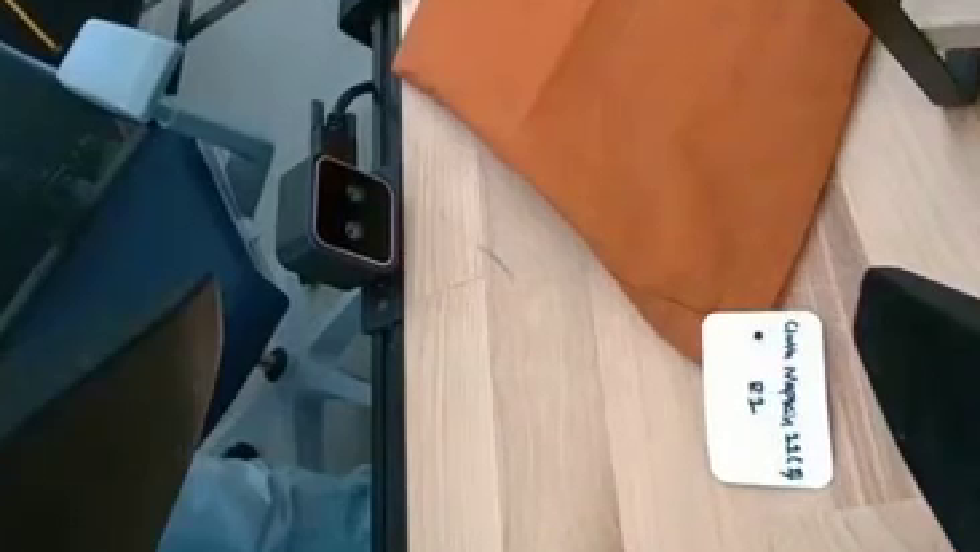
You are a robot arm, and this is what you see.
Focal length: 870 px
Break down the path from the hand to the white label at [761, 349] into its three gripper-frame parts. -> 8.0 centimeters right, 8.6 centimeters down, 12.4 centimeters forward.
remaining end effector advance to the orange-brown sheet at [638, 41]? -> 23.3 centimeters.
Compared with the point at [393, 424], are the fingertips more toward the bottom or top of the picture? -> Top.
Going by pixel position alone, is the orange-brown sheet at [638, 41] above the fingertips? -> Yes.
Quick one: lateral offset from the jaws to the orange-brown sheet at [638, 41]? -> 6.0 centimeters right.
